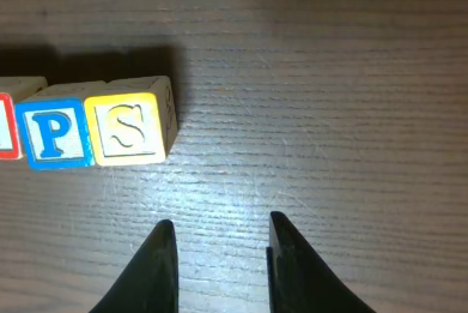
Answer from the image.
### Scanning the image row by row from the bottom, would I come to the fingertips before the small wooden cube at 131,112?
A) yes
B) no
A

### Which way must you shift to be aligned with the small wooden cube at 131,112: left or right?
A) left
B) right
A

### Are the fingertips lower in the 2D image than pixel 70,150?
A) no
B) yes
B

